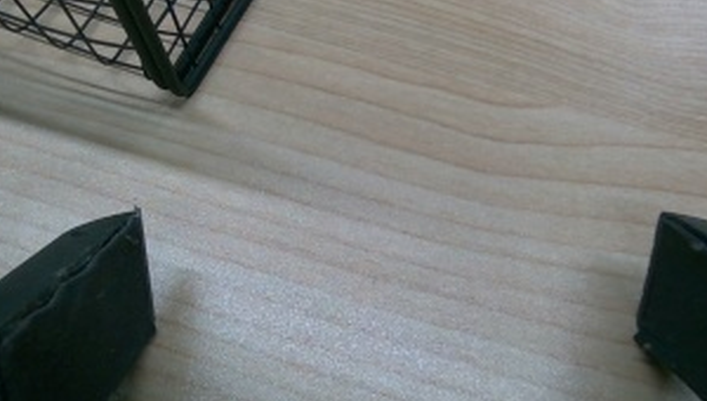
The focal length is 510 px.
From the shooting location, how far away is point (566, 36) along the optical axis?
0.13 m

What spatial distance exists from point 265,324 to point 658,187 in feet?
0.28

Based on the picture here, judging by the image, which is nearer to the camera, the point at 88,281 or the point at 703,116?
the point at 88,281

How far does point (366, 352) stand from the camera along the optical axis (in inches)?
3.72

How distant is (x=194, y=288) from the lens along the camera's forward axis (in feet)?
0.33

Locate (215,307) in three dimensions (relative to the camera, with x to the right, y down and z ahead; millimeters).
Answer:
(-26, 21, 98)

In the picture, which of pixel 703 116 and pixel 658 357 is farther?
pixel 703 116

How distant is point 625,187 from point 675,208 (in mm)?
10

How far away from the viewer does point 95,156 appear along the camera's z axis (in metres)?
0.11

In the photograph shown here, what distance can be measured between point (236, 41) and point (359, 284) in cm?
7.0

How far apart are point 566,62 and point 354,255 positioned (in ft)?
0.24

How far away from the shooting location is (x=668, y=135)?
115mm

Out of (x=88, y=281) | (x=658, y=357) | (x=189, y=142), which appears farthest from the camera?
(x=189, y=142)

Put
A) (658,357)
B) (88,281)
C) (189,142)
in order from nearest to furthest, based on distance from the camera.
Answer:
(88,281) → (658,357) → (189,142)

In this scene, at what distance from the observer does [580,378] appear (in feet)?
0.30

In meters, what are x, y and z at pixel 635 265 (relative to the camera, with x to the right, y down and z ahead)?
(0.056, 0.013, 0.102)

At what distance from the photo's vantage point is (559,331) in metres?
0.10

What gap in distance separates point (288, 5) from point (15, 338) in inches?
4.13

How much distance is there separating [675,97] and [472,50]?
4.8cm

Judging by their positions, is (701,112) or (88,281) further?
(701,112)

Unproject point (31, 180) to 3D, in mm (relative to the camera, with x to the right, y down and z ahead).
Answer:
(-70, -4, 111)

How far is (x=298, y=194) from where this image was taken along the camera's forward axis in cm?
10.9

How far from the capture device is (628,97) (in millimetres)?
120
